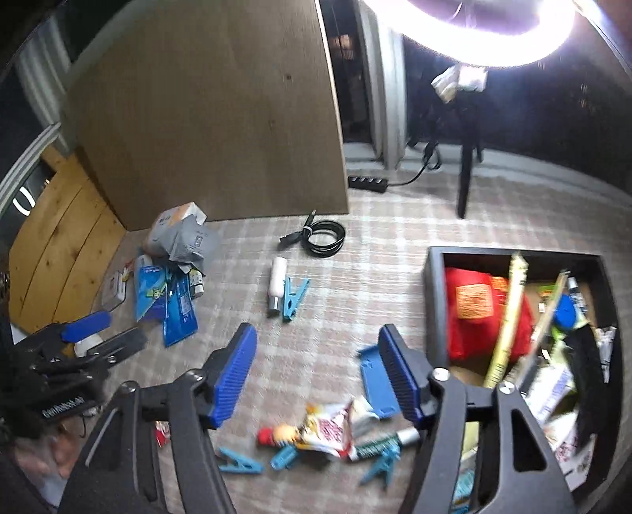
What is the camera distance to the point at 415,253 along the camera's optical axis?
11.98 inches

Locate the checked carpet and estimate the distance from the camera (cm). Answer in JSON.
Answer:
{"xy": [336, 277], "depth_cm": 31.1}

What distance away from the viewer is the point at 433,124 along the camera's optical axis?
1.164ft

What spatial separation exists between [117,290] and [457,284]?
580mm

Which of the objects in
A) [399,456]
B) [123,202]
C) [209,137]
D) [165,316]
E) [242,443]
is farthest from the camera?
[123,202]

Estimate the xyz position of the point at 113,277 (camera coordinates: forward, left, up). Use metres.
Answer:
(0.416, 0.468, -0.030)

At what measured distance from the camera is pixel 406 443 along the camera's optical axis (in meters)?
0.183

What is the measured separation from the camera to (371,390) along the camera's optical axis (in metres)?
0.228

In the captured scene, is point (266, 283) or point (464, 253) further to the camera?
point (266, 283)

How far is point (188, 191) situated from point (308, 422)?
1.201ft

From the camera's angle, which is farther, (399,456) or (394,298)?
(394,298)

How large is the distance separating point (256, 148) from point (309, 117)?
0.270ft

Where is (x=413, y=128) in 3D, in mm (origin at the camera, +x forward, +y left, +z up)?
(366, -177, 246)

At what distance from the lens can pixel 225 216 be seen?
14.90 inches

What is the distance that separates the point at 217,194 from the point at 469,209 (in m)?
0.397

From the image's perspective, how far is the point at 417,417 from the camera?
0.060 meters

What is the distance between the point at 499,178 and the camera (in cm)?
34.1

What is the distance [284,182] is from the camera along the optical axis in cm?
33.0
